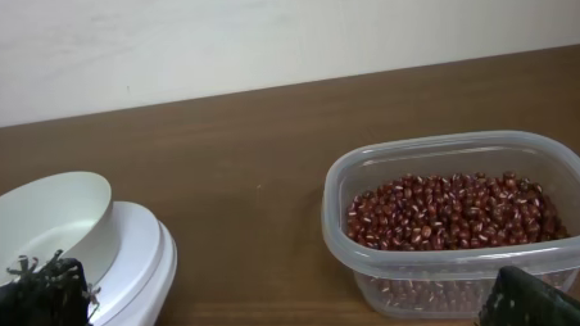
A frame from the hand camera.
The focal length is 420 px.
**Question:** I need the distance from the fingertips to the smooth white plastic scale at 135,284. Give it in m. Answer in a sentence.
**Answer:** The smooth white plastic scale at 135,284 is located 0.230m from the end effector's fingertips.

**Question:** How far ahead, along the approach direction, is the bean container at 417,284 from the gripper fingers (m)? Answer in a sentence.
**Answer:** Moving straight along its axis, the tool tip reaches the level of the bean container at 417,284 after 0.103m.

**Question:** Left or right of the gripper: the bean container at 417,284? Answer in a sentence.
**Answer:** To line up with the bean container at 417,284, the gripper must shift right.

